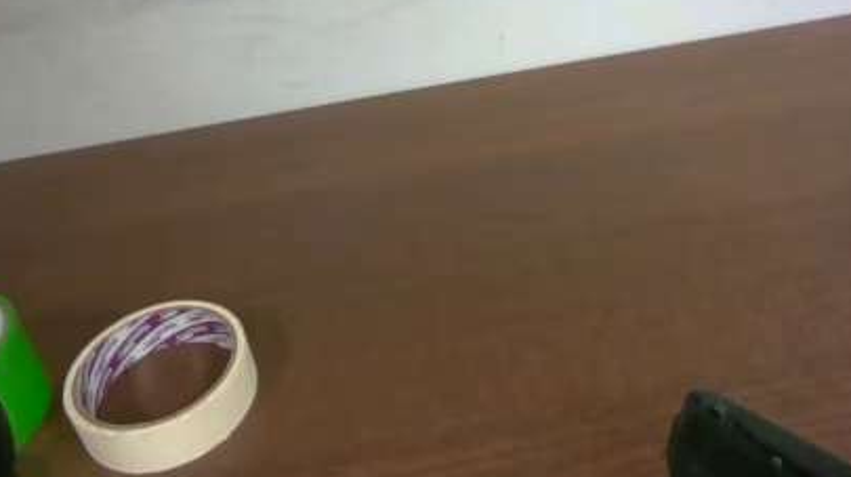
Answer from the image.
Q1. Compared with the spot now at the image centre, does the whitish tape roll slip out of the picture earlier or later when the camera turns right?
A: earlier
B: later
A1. A

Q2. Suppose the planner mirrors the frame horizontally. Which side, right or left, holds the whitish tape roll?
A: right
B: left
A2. A

